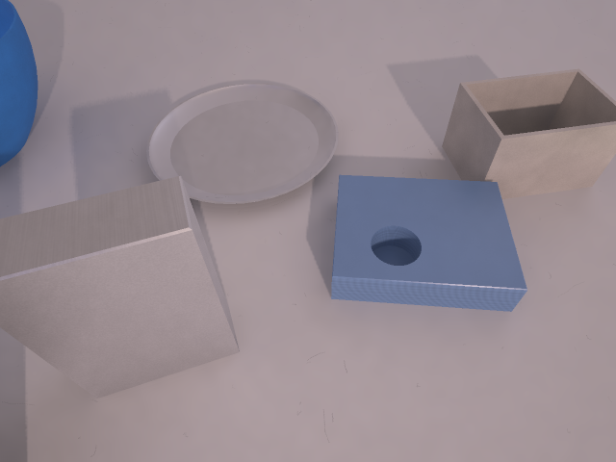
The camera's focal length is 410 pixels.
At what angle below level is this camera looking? 51 deg
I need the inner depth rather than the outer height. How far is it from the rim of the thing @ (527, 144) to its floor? 0.053 m
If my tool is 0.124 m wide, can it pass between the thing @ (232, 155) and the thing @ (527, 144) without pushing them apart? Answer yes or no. no
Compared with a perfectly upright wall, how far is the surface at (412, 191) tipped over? 90 deg
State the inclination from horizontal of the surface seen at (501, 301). 90 deg
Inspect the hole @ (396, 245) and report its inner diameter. 0.029 m
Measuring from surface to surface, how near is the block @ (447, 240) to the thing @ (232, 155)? 0.021 m
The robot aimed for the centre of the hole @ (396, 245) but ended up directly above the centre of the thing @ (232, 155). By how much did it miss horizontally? 0.162 m
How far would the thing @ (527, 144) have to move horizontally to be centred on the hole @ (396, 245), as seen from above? 0.140 m
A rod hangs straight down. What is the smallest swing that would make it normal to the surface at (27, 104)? 65 deg
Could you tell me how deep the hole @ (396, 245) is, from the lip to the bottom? 0.020 m
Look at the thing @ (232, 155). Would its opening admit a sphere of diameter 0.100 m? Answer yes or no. yes
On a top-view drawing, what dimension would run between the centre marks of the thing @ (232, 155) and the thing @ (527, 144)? 0.211 m
